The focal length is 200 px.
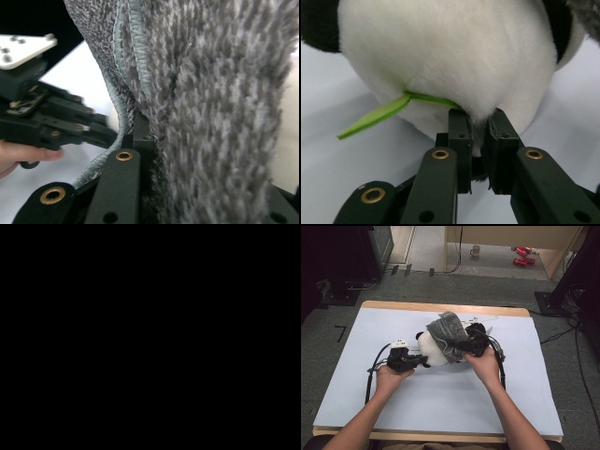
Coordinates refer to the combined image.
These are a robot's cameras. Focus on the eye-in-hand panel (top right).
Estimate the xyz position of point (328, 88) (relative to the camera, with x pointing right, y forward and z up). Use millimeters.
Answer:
(-97, 164, 19)

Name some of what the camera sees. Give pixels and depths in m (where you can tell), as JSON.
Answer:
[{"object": "plush panda", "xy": [446, 61], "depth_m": 0.104}, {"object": "green leaf-shaped ribbon", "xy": [376, 117]}]

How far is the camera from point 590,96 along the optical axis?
283mm

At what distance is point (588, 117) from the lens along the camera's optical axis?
0.826ft

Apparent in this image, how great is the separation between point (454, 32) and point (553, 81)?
22.5cm

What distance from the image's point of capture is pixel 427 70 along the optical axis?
4.28 inches

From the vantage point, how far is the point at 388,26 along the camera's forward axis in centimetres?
9.9

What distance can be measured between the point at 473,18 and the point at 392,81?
0.166 feet

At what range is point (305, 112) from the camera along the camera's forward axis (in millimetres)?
148

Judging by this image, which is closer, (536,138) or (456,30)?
(456,30)

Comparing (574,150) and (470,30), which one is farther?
(574,150)

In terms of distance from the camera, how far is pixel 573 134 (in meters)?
0.22

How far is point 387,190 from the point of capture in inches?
2.31

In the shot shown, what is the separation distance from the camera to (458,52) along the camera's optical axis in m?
0.10

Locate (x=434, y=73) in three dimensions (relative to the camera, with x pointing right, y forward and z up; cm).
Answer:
(-0.9, 10.9, 2.1)

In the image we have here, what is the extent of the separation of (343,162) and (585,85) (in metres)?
0.33

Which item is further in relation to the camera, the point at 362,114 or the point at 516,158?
the point at 362,114

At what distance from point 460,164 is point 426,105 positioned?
0.131 ft
